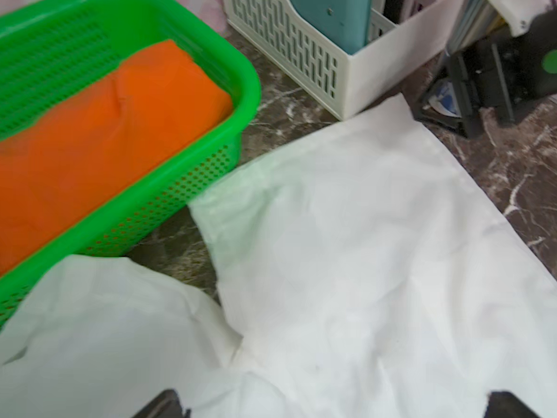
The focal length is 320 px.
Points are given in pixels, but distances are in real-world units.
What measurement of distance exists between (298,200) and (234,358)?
163 mm

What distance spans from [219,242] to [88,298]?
0.12 m

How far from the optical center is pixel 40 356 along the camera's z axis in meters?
0.32

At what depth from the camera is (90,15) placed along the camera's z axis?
1.313 feet

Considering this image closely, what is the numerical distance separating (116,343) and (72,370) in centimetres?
3.8

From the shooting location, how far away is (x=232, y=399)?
0.909 feet

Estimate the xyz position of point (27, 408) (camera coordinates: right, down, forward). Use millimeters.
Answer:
(-204, 157, 301)

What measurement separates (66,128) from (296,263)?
9.48 inches

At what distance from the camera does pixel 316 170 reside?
1.230ft

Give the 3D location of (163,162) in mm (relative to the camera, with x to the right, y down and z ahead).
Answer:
(-96, -37, 305)

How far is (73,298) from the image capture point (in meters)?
0.32

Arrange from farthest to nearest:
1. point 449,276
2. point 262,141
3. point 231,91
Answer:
point 262,141
point 231,91
point 449,276

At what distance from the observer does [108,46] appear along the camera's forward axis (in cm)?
42.4

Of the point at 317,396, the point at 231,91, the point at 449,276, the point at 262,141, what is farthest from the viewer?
the point at 262,141

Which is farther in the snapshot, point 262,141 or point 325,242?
point 262,141

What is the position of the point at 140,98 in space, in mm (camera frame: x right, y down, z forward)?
(-123, -95, 331)

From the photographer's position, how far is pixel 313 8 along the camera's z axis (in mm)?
348

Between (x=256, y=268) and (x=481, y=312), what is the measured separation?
0.761ft

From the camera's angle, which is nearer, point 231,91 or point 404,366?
point 404,366

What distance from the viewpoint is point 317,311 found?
302 millimetres

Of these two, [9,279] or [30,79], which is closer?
[9,279]

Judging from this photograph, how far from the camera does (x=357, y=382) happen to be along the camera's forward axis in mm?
270

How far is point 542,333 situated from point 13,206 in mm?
489
